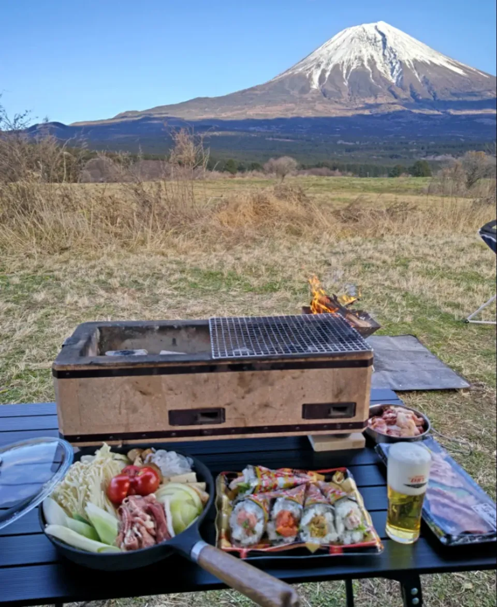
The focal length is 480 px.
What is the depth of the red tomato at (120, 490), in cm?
80.8
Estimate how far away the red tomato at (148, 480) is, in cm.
82.4
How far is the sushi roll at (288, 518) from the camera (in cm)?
78.9
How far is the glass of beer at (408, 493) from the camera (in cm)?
76.1
